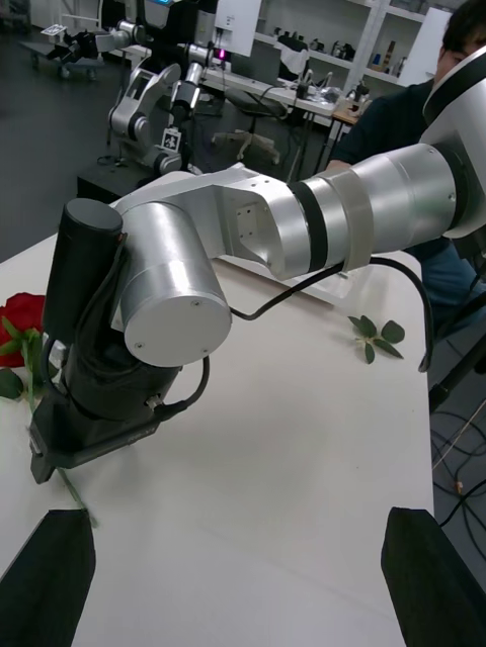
Would it be incorrect to say the leaf located at column 392, row 331 sits farther from the lens than the red rose located at column 24, row 310? Format: JSON
=> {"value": "no"}
If someone said the red rose located at column 24, row 310 is farther from the camera than the leaf located at column 392, row 331, would they be right or wrong? Format: JSON
=> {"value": "wrong"}
To move the red rose located at column 24, row 310 off the picture by the shortest route, should it be slid right or left? Format: JSON
=> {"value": "left"}
If the red rose located at column 24, row 310 started tipping sideways toward the leaf located at column 392, row 331, which side of the red rose located at column 24, row 310, left or right as the camera sees it, would need a brace? Format: JSON
=> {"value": "right"}
